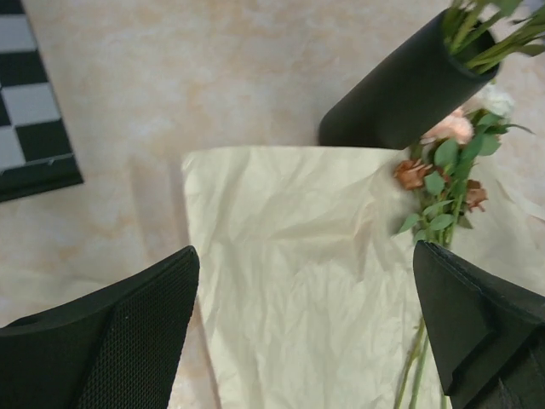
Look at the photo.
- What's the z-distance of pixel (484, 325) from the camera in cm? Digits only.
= 8.5
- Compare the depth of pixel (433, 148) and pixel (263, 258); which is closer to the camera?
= pixel (263, 258)
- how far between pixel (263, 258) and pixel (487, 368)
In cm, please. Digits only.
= 29.4
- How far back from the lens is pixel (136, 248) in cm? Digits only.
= 37.4
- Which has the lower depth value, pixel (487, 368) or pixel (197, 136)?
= pixel (487, 368)
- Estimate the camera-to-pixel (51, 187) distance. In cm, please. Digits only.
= 36.0
